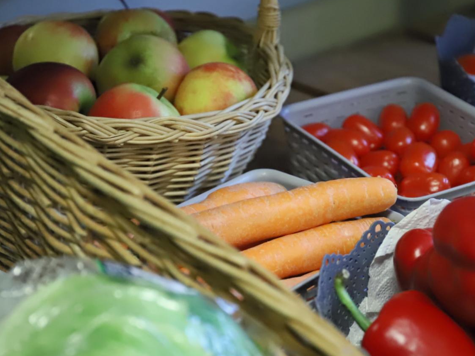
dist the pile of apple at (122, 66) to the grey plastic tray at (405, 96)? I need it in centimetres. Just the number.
28.1
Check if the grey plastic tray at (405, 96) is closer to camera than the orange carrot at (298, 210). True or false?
false
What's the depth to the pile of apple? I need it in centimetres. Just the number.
105.1
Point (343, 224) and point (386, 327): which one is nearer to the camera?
point (386, 327)
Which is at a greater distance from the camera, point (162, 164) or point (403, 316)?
point (162, 164)
